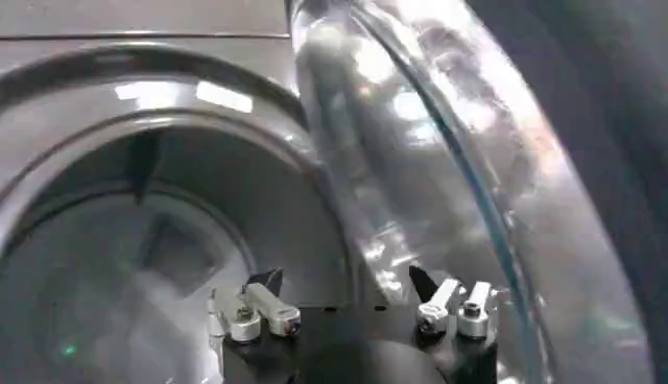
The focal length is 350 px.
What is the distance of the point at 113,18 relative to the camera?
43.3 cm

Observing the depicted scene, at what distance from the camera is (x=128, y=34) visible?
1.430 feet

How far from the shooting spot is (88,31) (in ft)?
1.336

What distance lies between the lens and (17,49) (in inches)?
14.09
